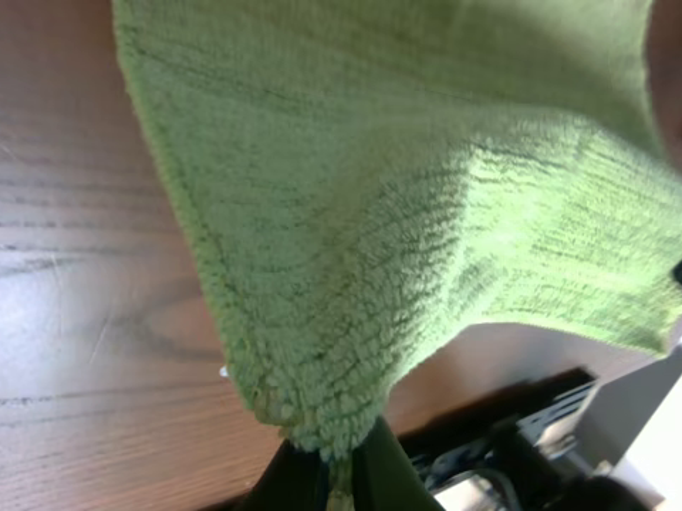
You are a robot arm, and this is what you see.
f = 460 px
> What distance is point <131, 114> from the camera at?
168 mm
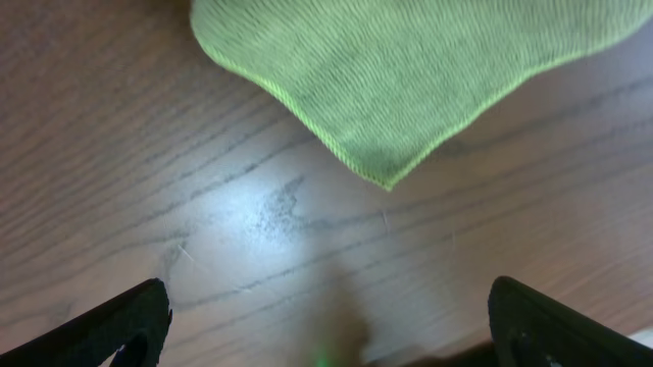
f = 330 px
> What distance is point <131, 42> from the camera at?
135 mm
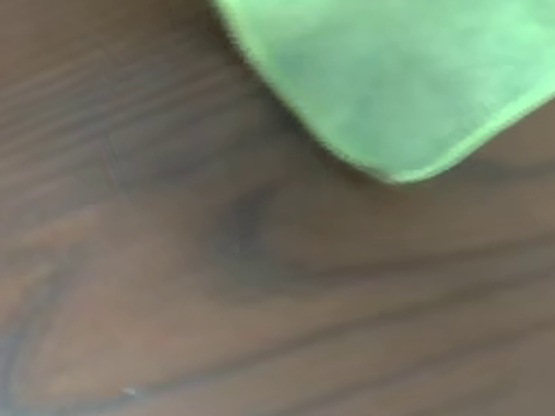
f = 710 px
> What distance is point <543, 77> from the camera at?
268 mm
